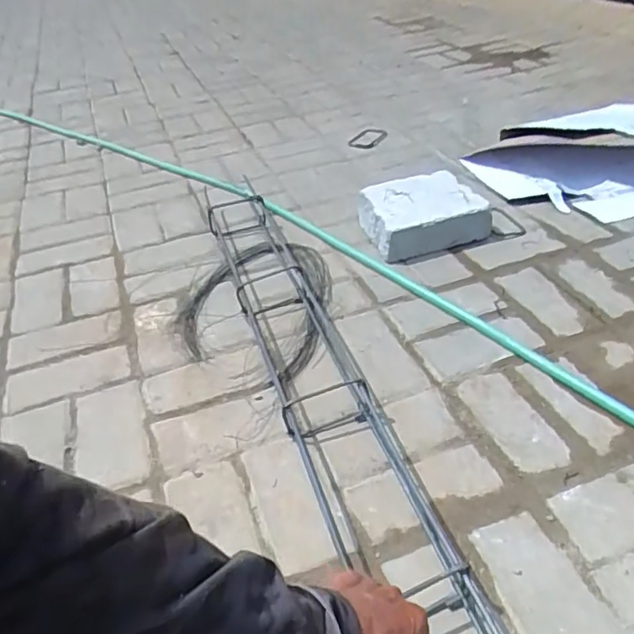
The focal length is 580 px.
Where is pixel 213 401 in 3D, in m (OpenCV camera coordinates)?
(-0.159, 0.131, 0.891)

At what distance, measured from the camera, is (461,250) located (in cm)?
113.9

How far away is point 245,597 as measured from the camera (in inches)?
14.93

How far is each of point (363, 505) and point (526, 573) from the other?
7.92 inches

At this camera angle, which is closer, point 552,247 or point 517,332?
point 517,332

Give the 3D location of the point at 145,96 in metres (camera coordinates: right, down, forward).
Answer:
(-0.629, -0.807, 2.105)

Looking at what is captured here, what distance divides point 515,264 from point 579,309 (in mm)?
158

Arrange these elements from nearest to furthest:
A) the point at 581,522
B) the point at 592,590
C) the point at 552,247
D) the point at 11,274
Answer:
the point at 592,590 < the point at 581,522 < the point at 552,247 < the point at 11,274

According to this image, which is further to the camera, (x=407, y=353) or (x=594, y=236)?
(x=594, y=236)

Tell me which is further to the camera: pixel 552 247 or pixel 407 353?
pixel 552 247

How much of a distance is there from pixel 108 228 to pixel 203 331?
0.52 meters

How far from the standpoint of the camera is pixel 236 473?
78.2cm

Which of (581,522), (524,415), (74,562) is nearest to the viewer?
(74,562)

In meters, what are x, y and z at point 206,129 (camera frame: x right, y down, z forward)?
(-0.362, -0.615, 1.885)

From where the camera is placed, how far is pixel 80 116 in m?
2.13

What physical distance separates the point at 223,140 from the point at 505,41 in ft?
4.24

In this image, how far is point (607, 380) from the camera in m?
0.84

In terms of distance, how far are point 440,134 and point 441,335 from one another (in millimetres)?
835

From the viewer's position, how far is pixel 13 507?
281 millimetres

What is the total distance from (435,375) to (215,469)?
1.161 ft

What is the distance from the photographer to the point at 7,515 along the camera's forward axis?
0.911 feet

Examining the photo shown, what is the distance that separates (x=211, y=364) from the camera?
961 millimetres

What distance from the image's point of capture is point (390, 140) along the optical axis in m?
1.59
